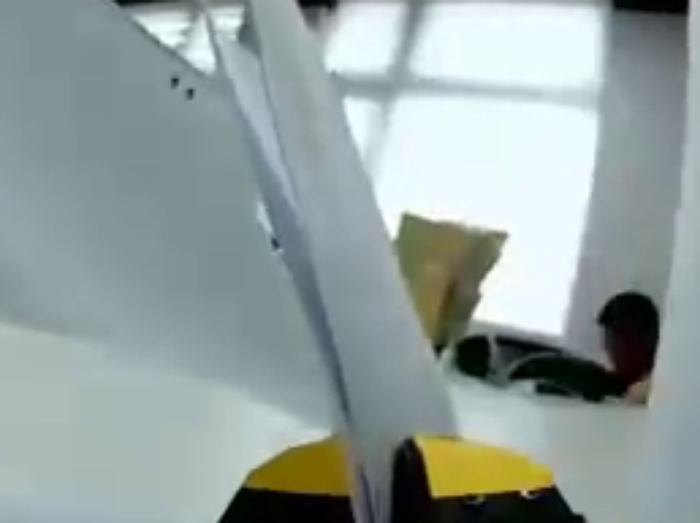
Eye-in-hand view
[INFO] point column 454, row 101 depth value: 2.846 metres
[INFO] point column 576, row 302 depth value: 2.391 metres
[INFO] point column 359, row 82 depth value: 3.132 metres
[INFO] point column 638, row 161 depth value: 2.366 metres
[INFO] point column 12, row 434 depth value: 0.284 metres
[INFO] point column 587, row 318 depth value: 2.357 metres
